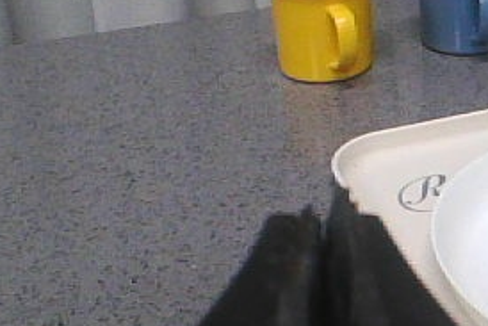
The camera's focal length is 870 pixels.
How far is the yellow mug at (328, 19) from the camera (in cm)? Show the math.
Physical span ≈ 6.7 cm
Endpoints: (275, 19), (371, 19)
Span in pixels = 371 − 275 = 96 px
Depth = focal length × physical span ÷ span in pixels = 870 × 6.7 ÷ 96 = 60.7 cm
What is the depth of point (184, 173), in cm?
50.4
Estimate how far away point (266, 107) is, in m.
0.581
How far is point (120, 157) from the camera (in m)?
0.529
